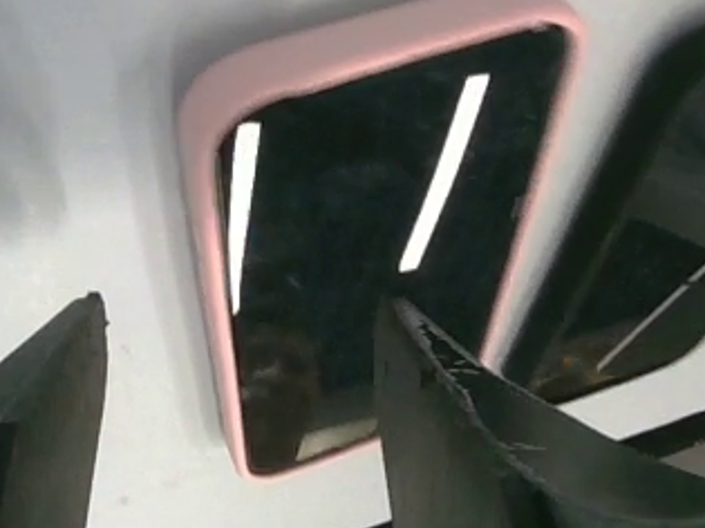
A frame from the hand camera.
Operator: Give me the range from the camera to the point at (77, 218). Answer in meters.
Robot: 0.156 meters
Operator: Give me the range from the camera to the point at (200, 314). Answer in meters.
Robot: 0.197 meters
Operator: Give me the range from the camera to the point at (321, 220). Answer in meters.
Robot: 0.168 meters
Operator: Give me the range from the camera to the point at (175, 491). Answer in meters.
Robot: 0.262 meters
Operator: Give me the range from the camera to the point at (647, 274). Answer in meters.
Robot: 0.259 meters
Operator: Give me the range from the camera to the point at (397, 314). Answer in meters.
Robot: 0.138 meters
